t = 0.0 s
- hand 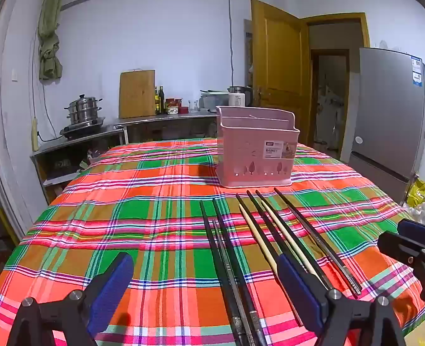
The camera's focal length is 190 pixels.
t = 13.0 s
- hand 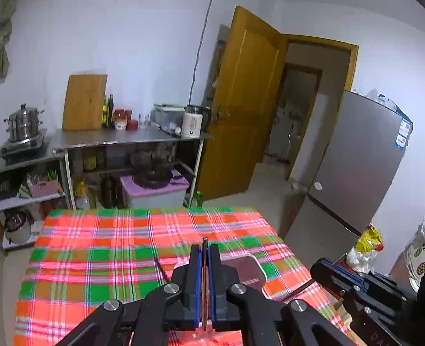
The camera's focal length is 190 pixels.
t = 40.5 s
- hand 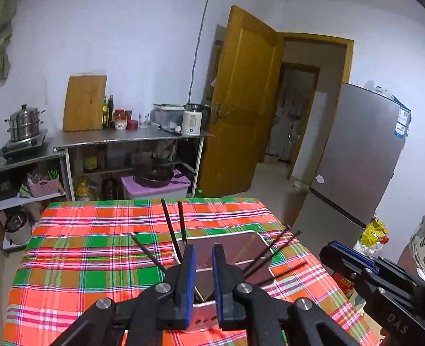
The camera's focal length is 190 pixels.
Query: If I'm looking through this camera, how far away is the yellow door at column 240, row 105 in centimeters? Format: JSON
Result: {"result_cm": 176.4}
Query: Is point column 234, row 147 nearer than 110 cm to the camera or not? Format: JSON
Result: {"result": false}
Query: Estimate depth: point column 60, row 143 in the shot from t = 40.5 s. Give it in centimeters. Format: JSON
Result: {"result_cm": 90.3}
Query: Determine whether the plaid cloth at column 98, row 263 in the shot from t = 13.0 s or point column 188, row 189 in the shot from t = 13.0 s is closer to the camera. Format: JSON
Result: {"result": "plaid cloth at column 98, row 263 in the shot from t = 13.0 s"}
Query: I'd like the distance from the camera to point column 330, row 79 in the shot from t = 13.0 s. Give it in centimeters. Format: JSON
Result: {"result_cm": 232.3}
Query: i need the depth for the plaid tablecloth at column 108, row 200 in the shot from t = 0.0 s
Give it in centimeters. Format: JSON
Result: {"result_cm": 29.8}
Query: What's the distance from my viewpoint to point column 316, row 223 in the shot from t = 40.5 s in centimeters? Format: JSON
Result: {"result_cm": 117.3}
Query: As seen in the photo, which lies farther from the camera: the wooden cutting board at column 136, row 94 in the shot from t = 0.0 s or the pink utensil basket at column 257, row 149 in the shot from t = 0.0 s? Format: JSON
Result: {"result": "wooden cutting board"}
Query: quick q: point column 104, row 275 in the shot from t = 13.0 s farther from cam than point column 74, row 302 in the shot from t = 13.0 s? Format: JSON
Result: {"result": true}
